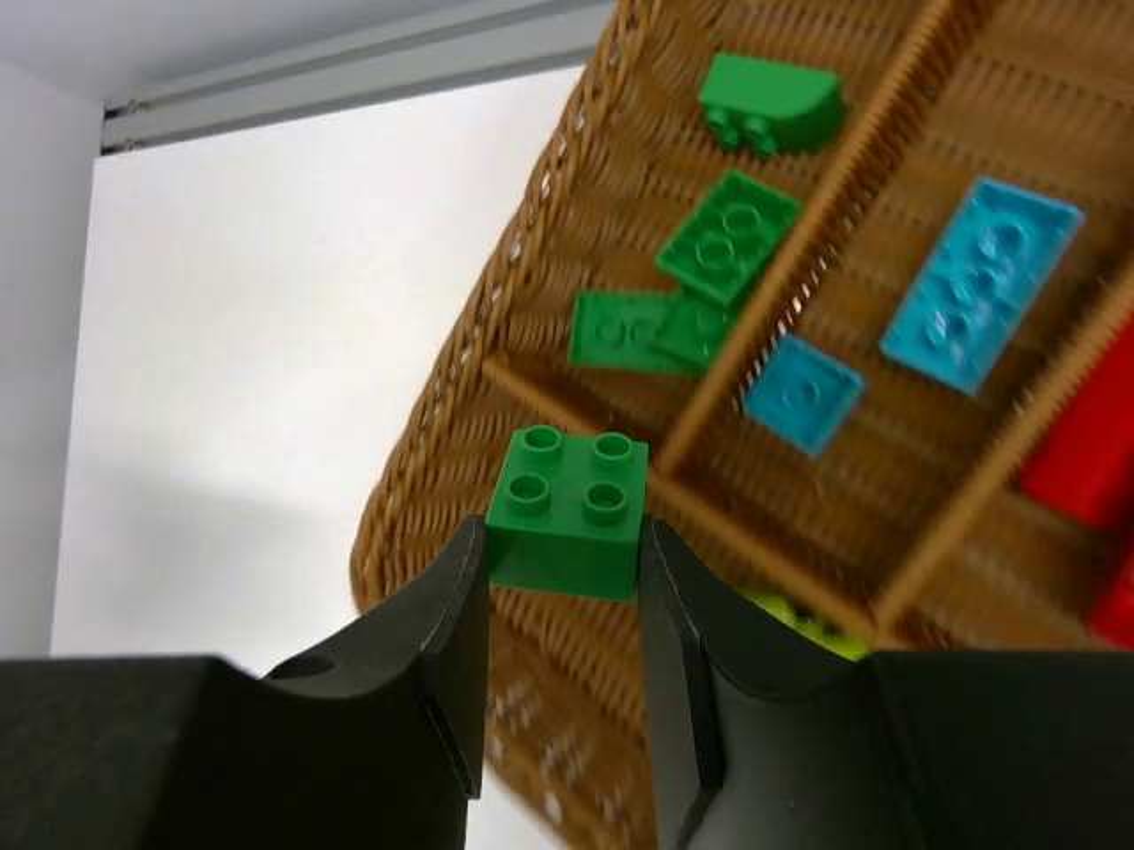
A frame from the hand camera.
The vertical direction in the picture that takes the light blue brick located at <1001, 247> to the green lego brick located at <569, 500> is down.
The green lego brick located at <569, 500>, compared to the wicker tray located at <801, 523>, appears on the left side in the image.
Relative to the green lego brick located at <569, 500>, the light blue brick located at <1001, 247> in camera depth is farther.
